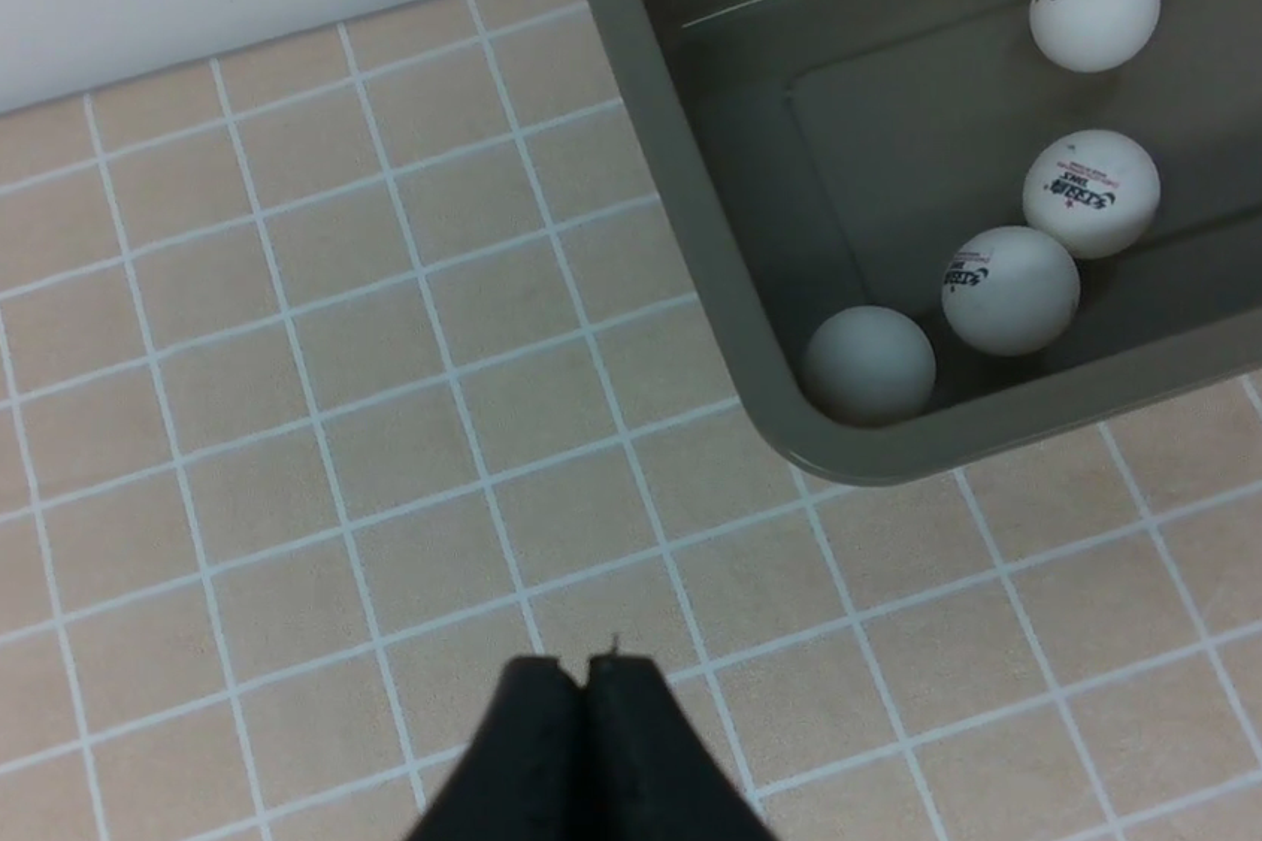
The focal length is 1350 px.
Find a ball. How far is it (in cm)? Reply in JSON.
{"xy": [1013, 289], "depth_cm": 40.7}
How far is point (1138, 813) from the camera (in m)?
0.39
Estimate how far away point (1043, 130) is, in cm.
45.8
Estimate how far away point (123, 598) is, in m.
0.44
